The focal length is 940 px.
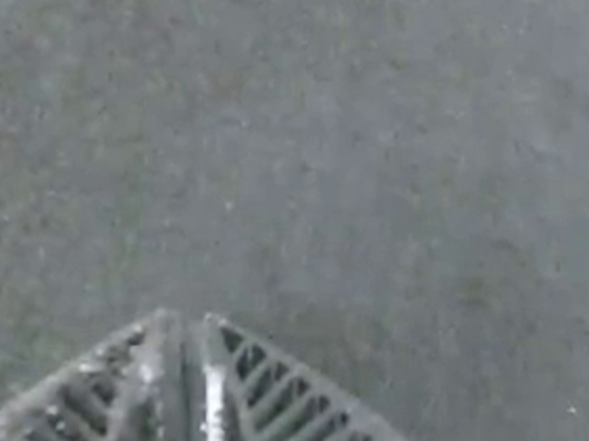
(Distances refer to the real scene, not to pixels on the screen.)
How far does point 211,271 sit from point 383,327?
0.124ft

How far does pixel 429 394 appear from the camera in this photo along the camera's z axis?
0.190m

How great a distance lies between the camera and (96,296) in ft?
0.544

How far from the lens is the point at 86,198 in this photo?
17.0 cm

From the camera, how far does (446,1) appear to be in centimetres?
22.0

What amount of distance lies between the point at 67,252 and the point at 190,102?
0.039m

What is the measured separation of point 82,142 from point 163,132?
0.016 m

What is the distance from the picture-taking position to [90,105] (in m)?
0.175

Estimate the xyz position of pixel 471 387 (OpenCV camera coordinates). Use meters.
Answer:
(0.036, 0.034, 0.194)

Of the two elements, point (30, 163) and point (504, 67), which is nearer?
point (30, 163)

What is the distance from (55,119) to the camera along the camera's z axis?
0.171m

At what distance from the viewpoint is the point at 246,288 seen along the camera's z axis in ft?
0.586

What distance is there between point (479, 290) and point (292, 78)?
0.197 ft

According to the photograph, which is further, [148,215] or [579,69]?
[579,69]

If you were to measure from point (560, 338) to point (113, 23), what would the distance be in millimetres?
116

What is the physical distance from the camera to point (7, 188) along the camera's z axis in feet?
0.539

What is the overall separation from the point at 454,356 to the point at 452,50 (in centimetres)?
7.0

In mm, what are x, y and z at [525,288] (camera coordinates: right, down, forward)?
(50, 15, 207)

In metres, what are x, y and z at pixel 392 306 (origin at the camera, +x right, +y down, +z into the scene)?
(0.020, 0.017, 0.192)

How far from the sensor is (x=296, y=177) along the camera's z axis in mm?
190
